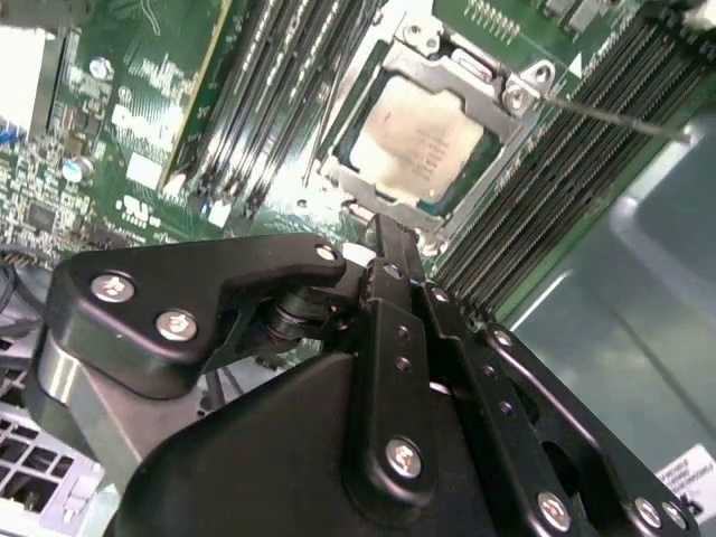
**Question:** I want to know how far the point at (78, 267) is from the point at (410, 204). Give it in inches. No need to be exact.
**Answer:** about 6 inches

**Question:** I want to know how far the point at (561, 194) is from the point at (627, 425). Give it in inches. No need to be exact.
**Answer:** about 4 inches

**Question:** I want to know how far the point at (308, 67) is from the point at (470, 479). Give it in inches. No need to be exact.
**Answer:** about 6 inches

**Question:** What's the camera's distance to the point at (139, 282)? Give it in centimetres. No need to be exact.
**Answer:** about 8 centimetres

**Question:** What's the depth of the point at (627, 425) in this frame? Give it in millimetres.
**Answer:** about 148 millimetres

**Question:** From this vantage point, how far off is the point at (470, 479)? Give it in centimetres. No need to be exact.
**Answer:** about 8 centimetres

